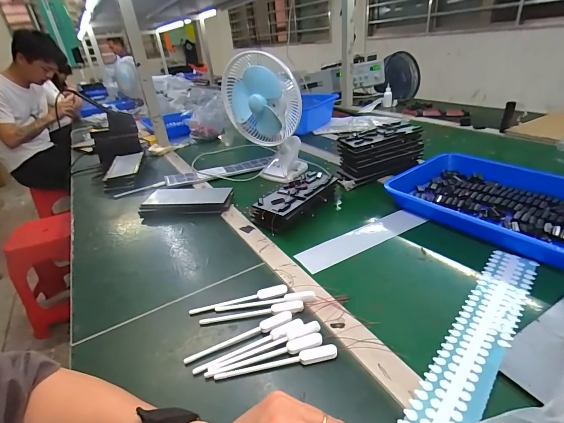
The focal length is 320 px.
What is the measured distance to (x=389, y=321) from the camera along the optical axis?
417 mm

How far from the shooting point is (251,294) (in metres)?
0.475

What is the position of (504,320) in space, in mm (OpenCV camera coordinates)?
(283, 138, 404)

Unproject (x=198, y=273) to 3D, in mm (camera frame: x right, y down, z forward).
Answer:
(-140, 105, 533)

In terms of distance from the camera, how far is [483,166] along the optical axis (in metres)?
0.717

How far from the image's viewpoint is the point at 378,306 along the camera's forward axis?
0.439 meters

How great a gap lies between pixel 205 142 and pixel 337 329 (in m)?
0.991

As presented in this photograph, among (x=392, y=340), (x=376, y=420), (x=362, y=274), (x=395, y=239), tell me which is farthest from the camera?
(x=395, y=239)

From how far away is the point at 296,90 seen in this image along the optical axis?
749mm

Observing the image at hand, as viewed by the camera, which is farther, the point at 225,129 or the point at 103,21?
the point at 103,21

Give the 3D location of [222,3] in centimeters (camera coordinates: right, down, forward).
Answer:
(-38.1, -132.4, 202.1)

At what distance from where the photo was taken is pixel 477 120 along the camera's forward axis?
1195 mm

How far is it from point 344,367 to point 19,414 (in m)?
0.310

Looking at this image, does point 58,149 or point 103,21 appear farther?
point 103,21

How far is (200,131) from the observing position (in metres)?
1.219

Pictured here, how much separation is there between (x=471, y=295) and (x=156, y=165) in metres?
0.914

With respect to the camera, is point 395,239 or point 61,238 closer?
point 395,239

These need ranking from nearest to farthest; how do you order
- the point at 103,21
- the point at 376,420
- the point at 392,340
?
the point at 376,420
the point at 392,340
the point at 103,21

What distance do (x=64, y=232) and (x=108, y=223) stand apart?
2.698 feet

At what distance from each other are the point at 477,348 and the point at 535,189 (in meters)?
0.437

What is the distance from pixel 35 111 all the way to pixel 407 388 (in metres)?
2.134

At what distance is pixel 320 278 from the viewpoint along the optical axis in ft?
1.675

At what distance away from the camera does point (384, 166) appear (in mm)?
789
